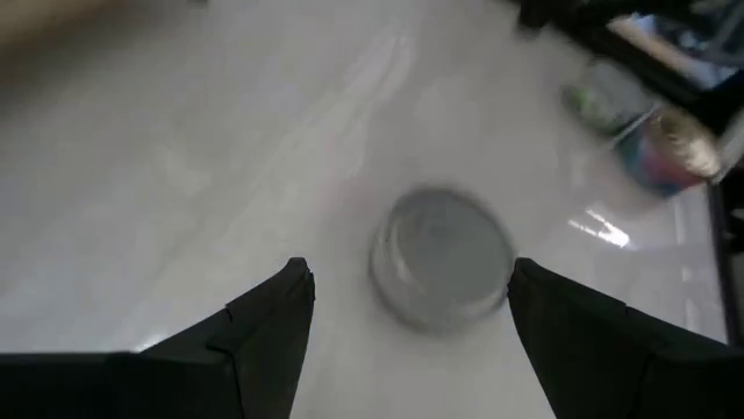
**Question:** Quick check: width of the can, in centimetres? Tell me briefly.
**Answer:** Maybe 9.8 centimeters.

